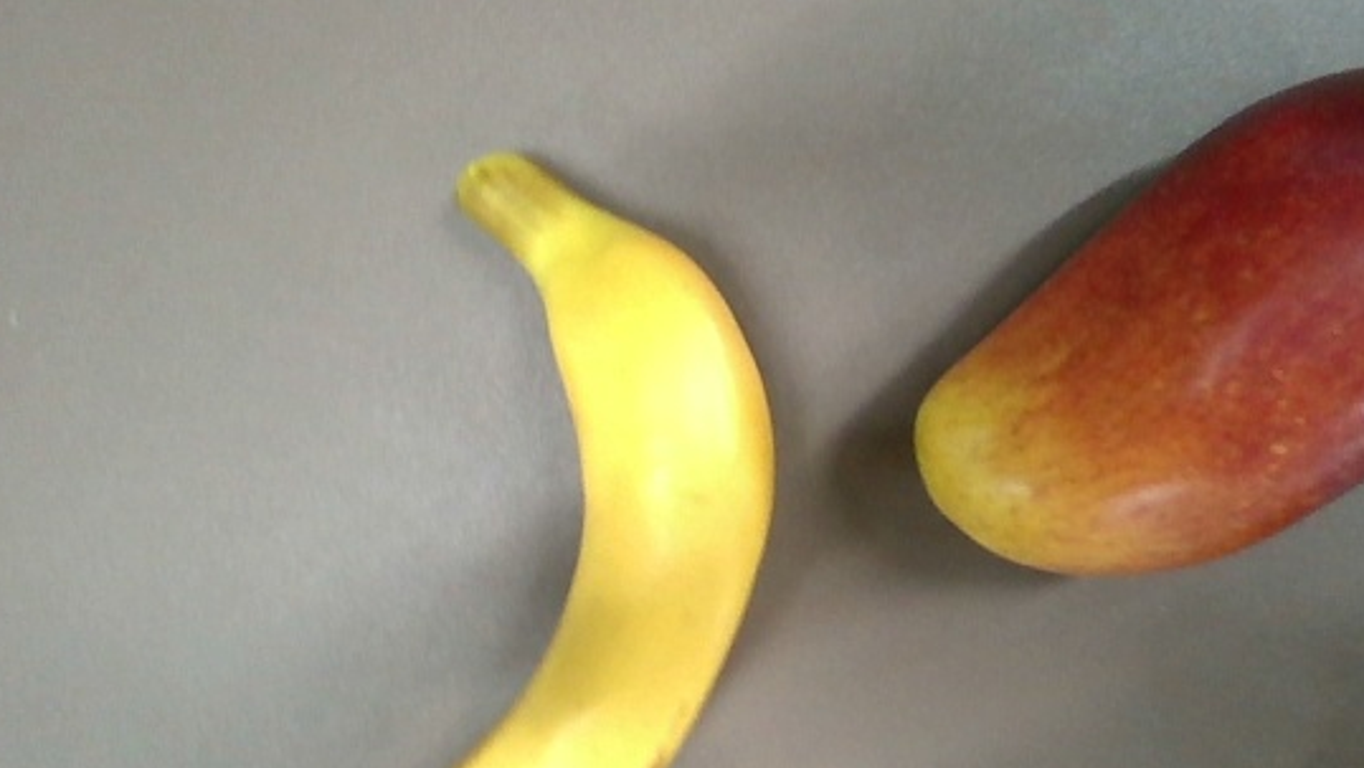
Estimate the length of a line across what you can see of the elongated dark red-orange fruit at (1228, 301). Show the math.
Actual span ≈ 6.1 cm
Endpoints: (1152, 185), (1351, 489)
Span in the image = √((1351 − 1152)² + (489 − 185)²) = 363 px
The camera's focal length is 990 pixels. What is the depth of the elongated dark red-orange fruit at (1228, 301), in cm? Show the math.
Distance = focal length × actual span / span in the image = 990 × 6.1 / 363 = 16.6 cm
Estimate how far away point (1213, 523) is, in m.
0.165
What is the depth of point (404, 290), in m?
0.218
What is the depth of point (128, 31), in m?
0.211
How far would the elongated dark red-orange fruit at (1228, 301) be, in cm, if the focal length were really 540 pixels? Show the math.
Distance = focal length × actual span / span in the image = 540 × 6.1 / 363 = 9.1 cm
